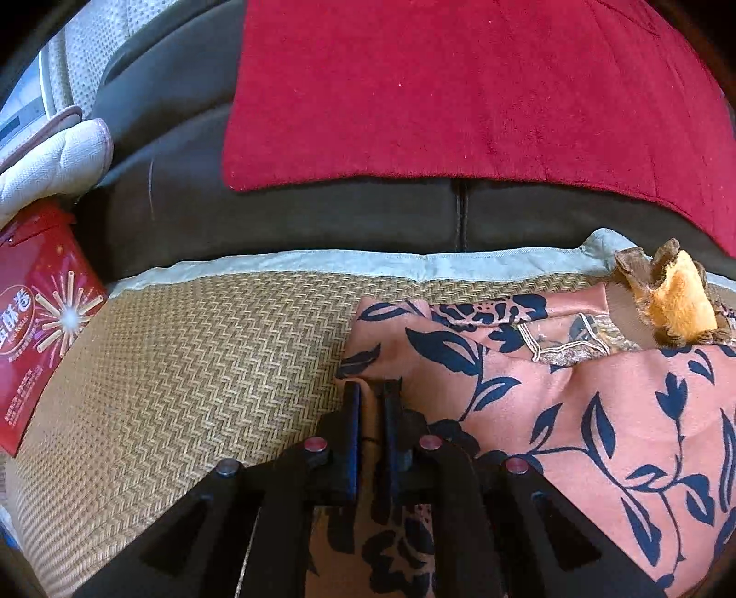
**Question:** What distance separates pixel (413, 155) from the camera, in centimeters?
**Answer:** 24.2

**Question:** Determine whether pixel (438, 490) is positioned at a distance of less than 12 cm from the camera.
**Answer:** yes

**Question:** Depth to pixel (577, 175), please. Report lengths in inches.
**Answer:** 8.4

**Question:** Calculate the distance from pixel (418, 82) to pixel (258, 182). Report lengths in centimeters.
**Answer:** 19.8

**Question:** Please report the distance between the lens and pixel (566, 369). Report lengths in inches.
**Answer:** 5.4

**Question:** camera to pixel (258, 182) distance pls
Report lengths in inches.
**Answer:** 10.8

